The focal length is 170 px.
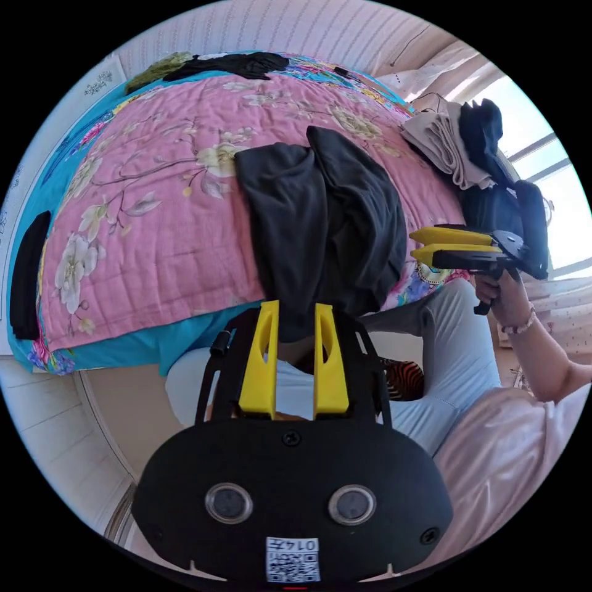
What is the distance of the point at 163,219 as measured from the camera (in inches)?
6.45

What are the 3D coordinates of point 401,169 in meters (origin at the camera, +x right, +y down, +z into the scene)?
(0.245, -0.315, 0.301)

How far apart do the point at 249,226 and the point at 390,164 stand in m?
0.366

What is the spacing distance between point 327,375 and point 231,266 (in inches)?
6.60

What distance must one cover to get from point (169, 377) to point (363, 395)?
24.0cm

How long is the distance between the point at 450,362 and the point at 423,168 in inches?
20.72

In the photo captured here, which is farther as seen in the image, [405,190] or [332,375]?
[405,190]

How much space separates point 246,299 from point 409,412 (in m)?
0.300

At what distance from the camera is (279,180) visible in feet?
0.662

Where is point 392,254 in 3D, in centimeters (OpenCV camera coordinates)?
(15.2, -7.5, 25.3)

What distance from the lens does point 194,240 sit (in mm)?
176

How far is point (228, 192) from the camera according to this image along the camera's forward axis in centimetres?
19.1

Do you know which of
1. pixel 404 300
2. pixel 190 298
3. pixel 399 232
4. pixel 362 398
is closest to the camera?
pixel 362 398

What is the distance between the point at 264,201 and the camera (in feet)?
0.640

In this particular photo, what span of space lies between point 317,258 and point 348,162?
8.08 inches

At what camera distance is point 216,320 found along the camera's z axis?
20.1 cm

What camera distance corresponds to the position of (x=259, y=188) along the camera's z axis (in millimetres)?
194

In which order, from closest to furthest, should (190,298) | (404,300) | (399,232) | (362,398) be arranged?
(362,398), (190,298), (399,232), (404,300)

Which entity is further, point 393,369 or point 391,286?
point 393,369

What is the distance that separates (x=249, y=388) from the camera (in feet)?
0.215

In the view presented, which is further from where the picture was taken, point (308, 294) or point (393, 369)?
point (393, 369)

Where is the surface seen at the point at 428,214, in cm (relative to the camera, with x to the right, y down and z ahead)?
(29.9, -20.0, 30.3)

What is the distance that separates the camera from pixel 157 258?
6.36 inches
